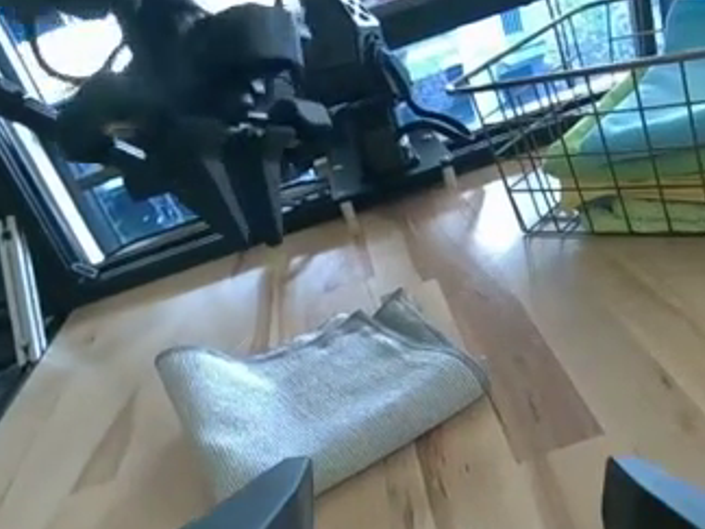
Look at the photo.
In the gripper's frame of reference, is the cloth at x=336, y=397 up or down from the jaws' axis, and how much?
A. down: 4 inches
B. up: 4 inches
A.
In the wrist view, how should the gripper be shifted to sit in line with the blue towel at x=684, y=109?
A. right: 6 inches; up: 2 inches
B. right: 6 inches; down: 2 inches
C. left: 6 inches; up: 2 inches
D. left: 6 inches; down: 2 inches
A.
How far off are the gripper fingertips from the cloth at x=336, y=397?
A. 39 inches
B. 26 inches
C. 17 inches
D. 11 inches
D.
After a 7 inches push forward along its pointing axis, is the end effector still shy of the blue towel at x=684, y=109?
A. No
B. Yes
B.
